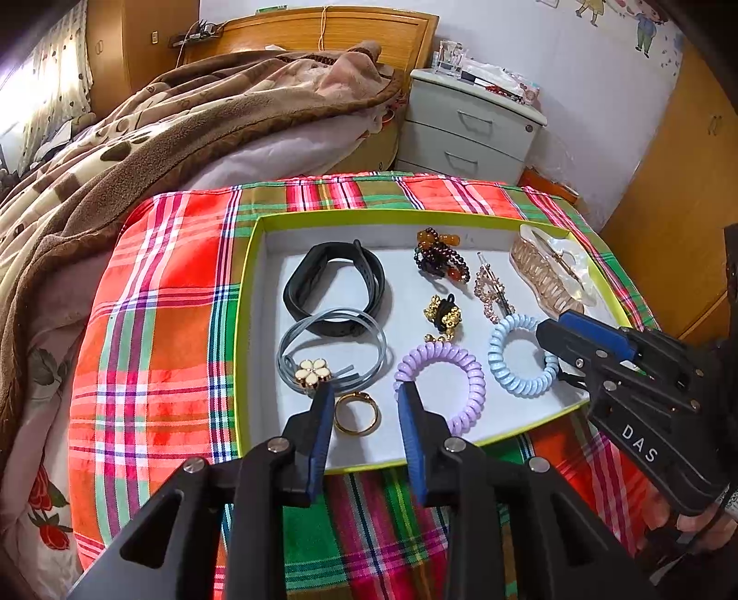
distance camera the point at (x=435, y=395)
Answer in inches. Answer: 5.7 in.
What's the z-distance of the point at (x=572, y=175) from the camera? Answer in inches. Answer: 33.0 in.
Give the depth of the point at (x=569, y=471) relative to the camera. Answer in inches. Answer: 4.9 in.
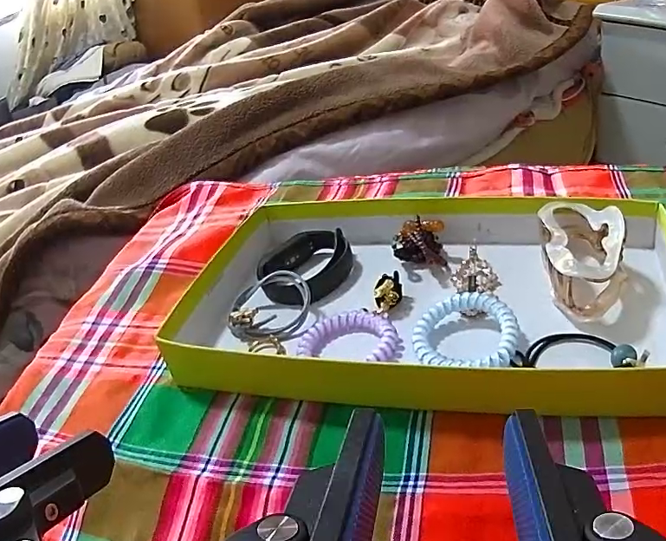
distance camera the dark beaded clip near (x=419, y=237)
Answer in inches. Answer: 12.9 in.
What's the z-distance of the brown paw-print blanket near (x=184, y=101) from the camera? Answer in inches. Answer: 38.0 in.
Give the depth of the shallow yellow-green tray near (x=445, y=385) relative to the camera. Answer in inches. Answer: 8.7 in.
